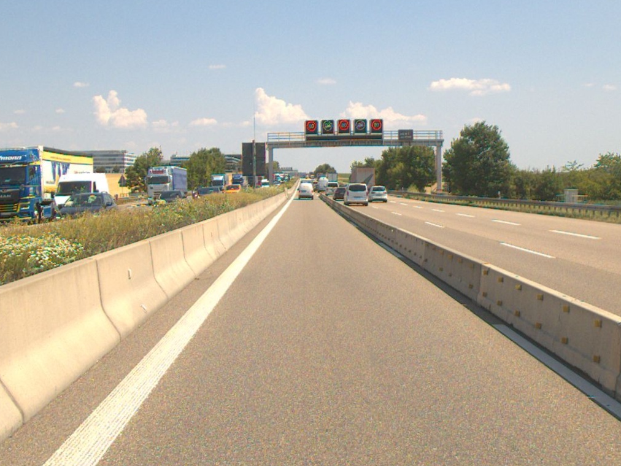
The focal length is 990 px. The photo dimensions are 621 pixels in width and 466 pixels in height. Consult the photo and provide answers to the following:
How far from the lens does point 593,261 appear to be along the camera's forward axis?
21.6m

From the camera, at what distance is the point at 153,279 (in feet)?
43.5

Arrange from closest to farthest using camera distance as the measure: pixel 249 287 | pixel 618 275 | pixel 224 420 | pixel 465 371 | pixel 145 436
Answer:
pixel 145 436 → pixel 224 420 → pixel 465 371 → pixel 249 287 → pixel 618 275

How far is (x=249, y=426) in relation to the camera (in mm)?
6518

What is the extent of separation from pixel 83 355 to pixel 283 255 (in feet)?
47.9

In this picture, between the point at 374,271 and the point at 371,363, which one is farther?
the point at 374,271

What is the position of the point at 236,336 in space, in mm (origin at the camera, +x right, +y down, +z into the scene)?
(-766, 1020, 10310)

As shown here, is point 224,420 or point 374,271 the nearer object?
point 224,420

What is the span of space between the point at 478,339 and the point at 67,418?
195 inches

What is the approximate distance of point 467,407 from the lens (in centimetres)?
710

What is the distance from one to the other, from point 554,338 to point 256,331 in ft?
10.4

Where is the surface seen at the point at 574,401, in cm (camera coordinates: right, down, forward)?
(196, 119, 738)

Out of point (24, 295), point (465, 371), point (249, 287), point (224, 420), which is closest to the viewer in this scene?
point (224, 420)

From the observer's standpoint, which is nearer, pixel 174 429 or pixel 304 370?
pixel 174 429

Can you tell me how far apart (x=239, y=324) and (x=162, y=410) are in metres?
4.35

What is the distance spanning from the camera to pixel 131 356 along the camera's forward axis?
9.13m

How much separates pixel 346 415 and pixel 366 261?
46.5ft

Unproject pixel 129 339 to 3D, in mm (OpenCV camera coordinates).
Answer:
(-1841, 1031, 10169)

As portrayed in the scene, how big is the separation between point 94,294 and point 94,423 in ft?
10.1

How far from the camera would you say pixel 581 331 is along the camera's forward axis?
884cm

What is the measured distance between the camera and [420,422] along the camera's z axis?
6654 mm

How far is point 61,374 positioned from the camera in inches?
296

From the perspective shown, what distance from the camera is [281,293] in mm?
14644
